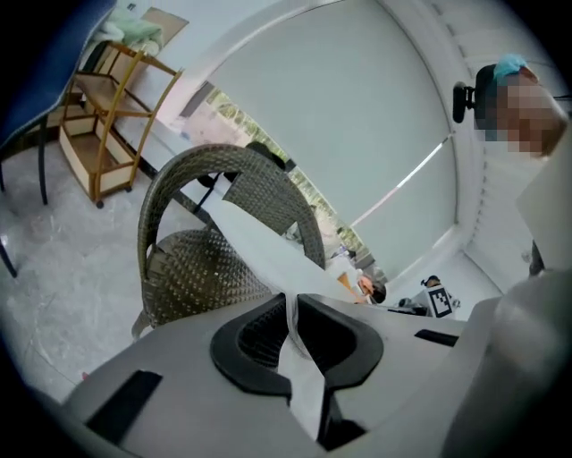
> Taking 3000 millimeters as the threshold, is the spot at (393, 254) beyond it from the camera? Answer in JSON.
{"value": false}
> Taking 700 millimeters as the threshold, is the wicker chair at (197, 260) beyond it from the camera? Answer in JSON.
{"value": false}
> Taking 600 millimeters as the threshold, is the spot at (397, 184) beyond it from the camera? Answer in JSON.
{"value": true}
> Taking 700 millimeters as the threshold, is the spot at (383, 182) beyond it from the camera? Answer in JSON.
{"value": true}
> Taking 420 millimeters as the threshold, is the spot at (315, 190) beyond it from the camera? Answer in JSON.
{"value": true}
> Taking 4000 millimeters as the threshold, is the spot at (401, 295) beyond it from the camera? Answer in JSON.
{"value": false}
